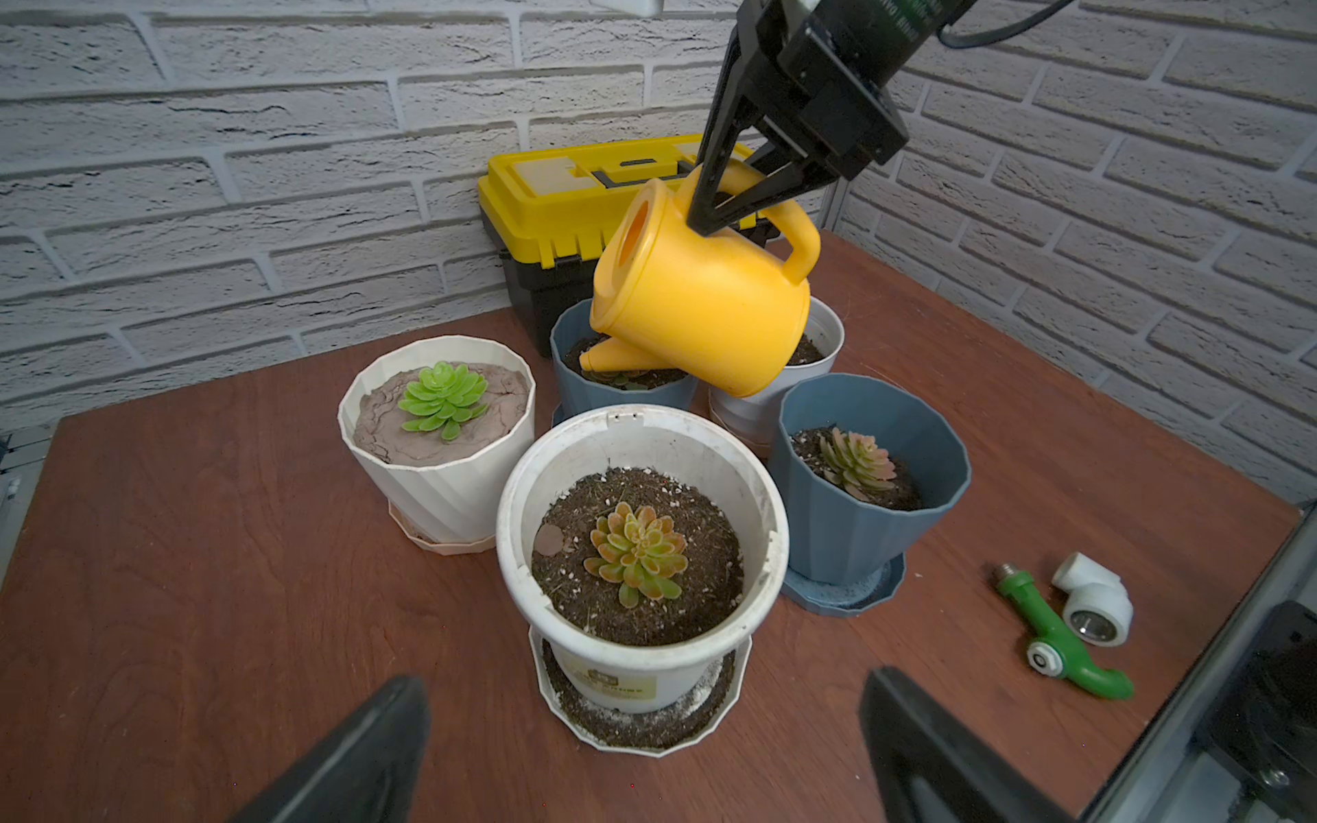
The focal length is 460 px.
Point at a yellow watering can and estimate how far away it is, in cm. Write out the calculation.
Pixel: (702, 306)
Endpoints: (598, 261), (809, 298)
Span in the image = sqrt((809 - 598)^2 + (298 - 261)^2) = 214 px
Real span: about 14.4 cm
Distance from the camera = focal length * real span / span in the image = 460 * 14.4 / 214 = 31.0 cm
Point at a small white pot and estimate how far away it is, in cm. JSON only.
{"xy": [601, 661], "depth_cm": 21.1}
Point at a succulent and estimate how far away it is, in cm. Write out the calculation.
Pixel: (638, 544)
Endpoints: (595, 548), (687, 567)
Span in the image = sqrt((687 - 595)^2 + (567 - 548)^2) = 94 px
Real span: about 5.7 cm
Distance from the camera = focal length * real span / span in the image = 460 * 5.7 / 94 = 27.9 cm
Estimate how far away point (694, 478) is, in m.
0.337
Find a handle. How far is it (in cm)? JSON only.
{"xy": [798, 269], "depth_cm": 29.0}
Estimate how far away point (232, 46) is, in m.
0.416
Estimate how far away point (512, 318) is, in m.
0.654
